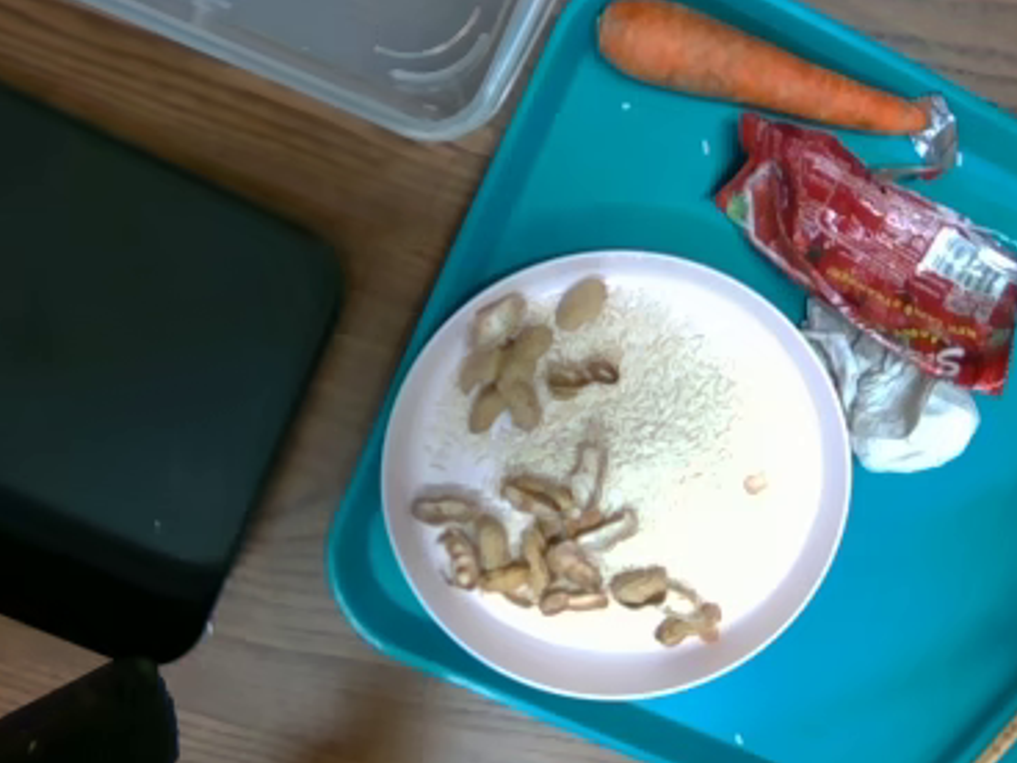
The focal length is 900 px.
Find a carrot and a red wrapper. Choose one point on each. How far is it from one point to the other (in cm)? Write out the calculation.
Carrot: at (675, 48), depth: about 31.8 cm
Red wrapper: at (921, 277), depth: about 34.8 cm
Offset in the image plane: about 12.5 cm
Depth offset = 34.8 - 31.8 = 3.0 cm
Straight-line distance = sqrt(offset in the image plane^2 + depth offset^2) = sqrt(12.5^2 + 3.0^2) = 12.9 cm
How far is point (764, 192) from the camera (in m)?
0.341
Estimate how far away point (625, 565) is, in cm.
37.6
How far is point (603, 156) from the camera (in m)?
0.348
